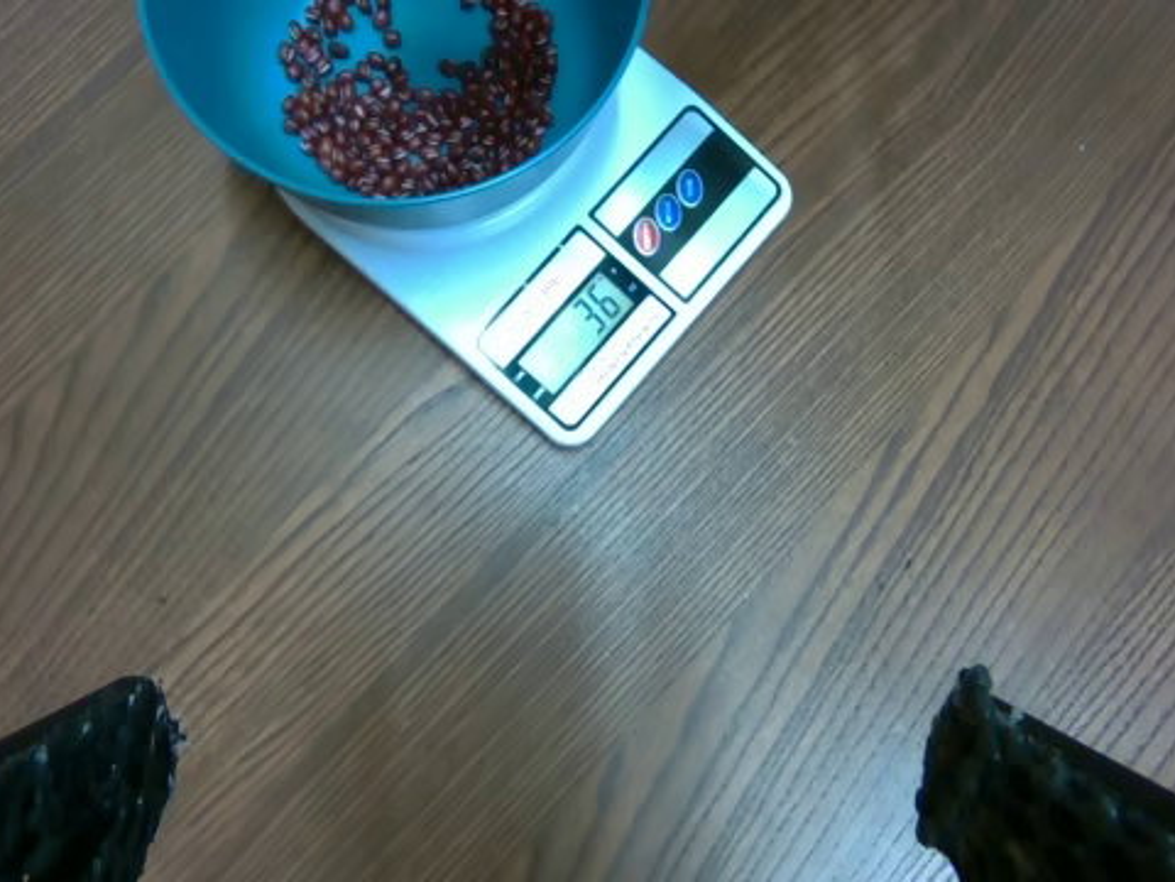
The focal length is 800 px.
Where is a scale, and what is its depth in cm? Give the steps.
Pixel: (561, 285)
Edge pixels: (426, 328), (658, 65)
Size in pixels = √((658 − 426)² + (328 − 65)²) = 351 px
True size ≈ 15.1 cm
Depth = focal length × true size / size in pixels = 800 × 15.1 / 351 = 34.4 cm
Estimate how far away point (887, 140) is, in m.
0.36
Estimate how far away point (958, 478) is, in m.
0.34
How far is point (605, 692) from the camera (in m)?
0.33
